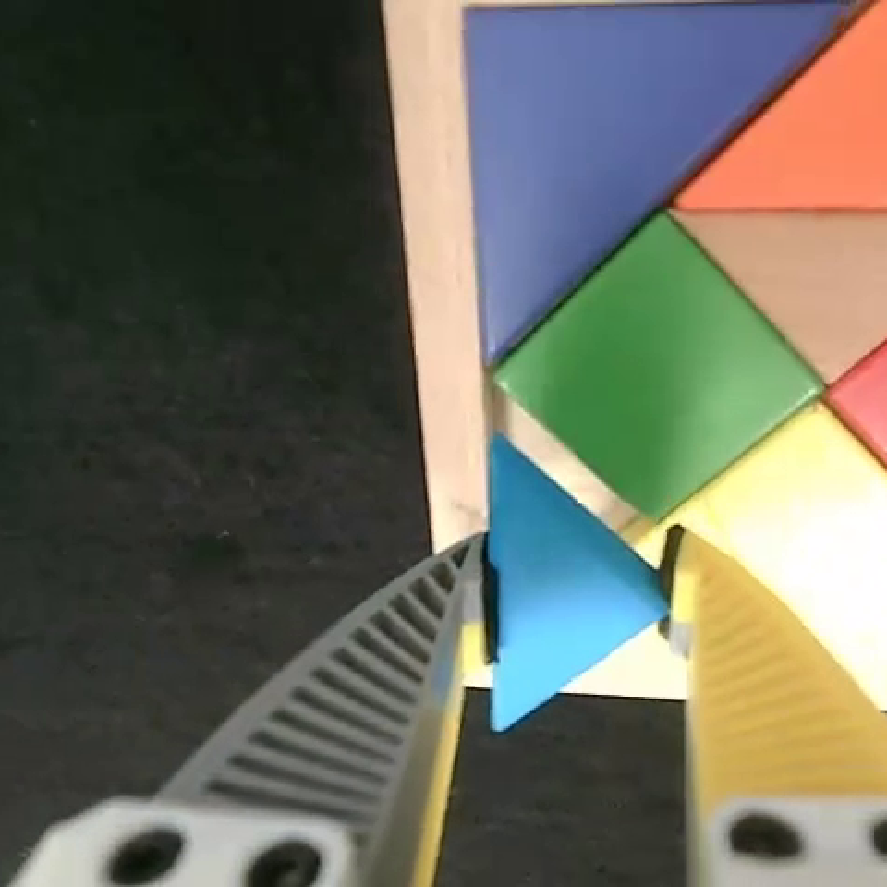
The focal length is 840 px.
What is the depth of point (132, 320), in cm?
13.7
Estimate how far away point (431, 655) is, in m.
0.098
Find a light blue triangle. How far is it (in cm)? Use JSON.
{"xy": [551, 592], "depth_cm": 11.4}
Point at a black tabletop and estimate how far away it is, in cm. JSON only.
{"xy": [211, 370], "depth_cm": 13.9}
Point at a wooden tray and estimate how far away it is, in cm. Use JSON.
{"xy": [416, 278], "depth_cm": 12.4}
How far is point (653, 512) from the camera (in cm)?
13.5
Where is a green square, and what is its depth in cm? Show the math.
Position in the image: (656, 363)
Edges: (576, 291), (734, 461)
Apparent span = √((734 − 576)² + (461 − 291)²) = 232 px
True span ≈ 3.6 cm
Depth = focal length × true span / apparent span = 840 × 3.6 / 232 = 13.0 cm
